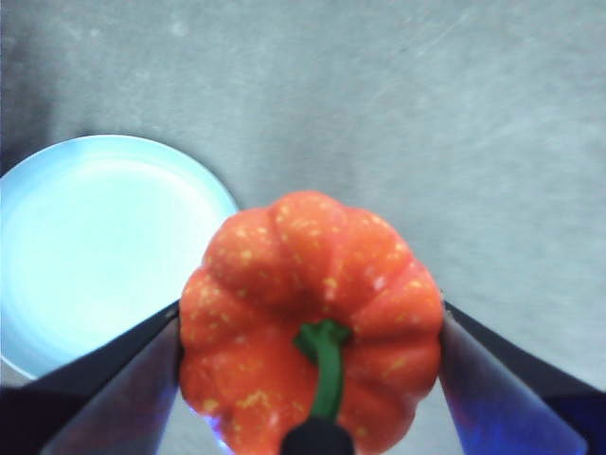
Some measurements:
Tell me how far into the scene the point at (49, 387) sits, measured from the camera. [mm] No need to be exact. Leave out the unit.
=> 81
In terms of distance from the camera, by what margin does the point at (577, 186) exceed the plate at (96, 246)? [mm] No need to be exact. Leave out the unit.
=> 210
The orange pumpkin at (312, 285) or the point at (124, 85), farther from camera?
=> point at (124, 85)
Find the depth of the point at (142, 177). [mm] No need to be exact. Leave out the unit.
=> 369
Order the point at (380, 163) and the point at (121, 400) by distance to the camera: which is closest?
=> point at (121, 400)
Straight-line distance, the orange pumpkin at (312, 285) to the point at (380, 163)? [mm] No need to be exact. Leave out the unit.
=> 368
